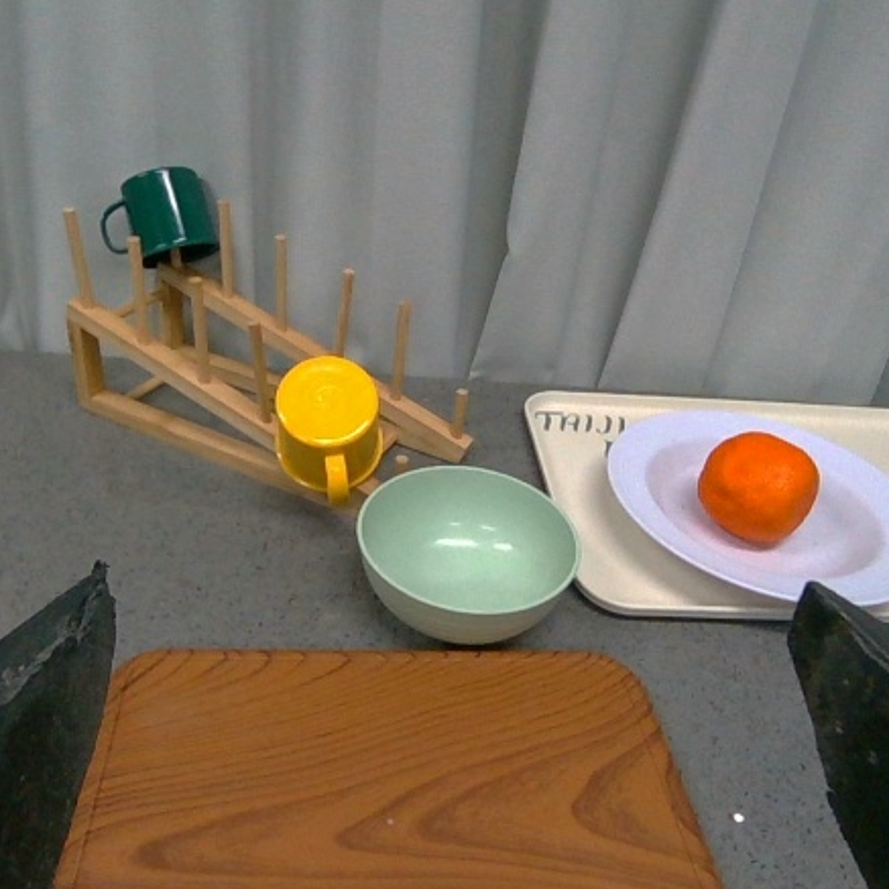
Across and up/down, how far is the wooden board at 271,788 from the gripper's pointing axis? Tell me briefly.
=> You'd move 5.9 cm to the left and 27.4 cm down.
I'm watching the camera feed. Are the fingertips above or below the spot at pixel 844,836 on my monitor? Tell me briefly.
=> In the image, the fingertips are above the spot at pixel 844,836.
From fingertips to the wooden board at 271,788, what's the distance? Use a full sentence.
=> Distance from the claw tips to the wooden board at 271,788 is estimated at 33.5 cm.
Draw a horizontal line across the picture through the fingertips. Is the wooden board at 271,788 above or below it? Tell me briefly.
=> In the picture, the wooden board at 271,788 is below the fingertips.
